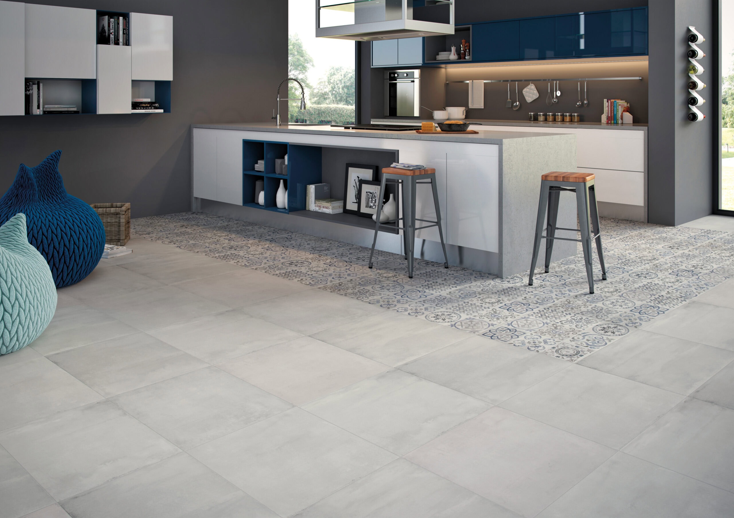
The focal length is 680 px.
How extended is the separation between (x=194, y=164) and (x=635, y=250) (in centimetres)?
454

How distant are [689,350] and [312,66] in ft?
22.4

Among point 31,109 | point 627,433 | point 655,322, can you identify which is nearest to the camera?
point 627,433

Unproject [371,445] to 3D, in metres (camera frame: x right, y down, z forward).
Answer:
(0.02, 0.62, 2.27)

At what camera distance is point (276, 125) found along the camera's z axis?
22.1ft

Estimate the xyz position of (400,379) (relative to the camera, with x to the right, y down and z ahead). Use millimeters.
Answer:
(137, 499, 2801)

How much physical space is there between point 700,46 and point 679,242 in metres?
2.11

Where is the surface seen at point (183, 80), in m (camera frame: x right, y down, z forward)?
(-1.94, -1.88, 7.14)

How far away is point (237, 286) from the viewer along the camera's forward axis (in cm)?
431

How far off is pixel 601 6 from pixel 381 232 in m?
4.13

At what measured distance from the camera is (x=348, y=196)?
19.2 ft

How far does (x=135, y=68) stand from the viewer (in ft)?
21.1

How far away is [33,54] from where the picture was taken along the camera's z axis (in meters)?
5.75

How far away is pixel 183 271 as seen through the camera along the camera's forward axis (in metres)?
4.72

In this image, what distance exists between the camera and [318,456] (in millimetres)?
2193

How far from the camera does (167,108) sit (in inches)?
272

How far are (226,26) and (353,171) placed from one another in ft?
9.21

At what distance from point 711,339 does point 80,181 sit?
5.69m

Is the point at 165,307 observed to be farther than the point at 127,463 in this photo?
Yes

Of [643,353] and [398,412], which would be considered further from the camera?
[643,353]

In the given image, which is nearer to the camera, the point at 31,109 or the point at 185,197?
the point at 31,109

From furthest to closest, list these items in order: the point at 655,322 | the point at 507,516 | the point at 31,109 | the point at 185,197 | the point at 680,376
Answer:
the point at 185,197
the point at 31,109
the point at 655,322
the point at 680,376
the point at 507,516

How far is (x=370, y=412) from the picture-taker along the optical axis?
251cm
